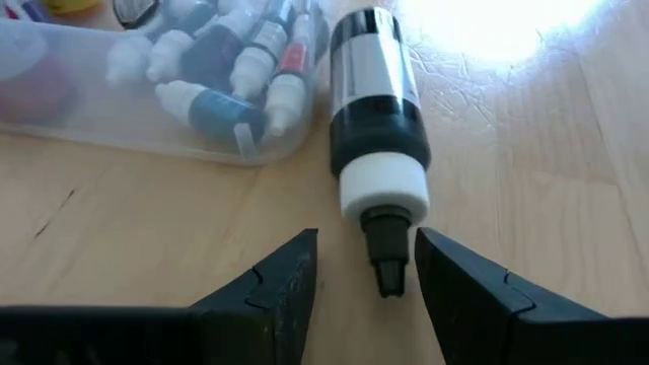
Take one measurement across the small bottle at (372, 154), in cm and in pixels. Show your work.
Actual size ~ 3.3 cm
Edges: (331, 163), (427, 142)
Apparent size = sqrt((427 - 331)**2 + (163 - 142)**2) = 98 px
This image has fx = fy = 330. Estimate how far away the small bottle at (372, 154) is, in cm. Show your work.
Distance from the camera = focal length * actual size / apparent size = 330 * 3.3 / 98 = 11.1 cm
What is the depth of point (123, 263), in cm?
11.2
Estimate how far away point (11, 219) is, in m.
0.12
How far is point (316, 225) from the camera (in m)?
0.12
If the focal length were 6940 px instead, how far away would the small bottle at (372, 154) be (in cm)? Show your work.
Distance from the camera = focal length * actual size / apparent size = 6940 * 3.3 / 98 = 233.7 cm
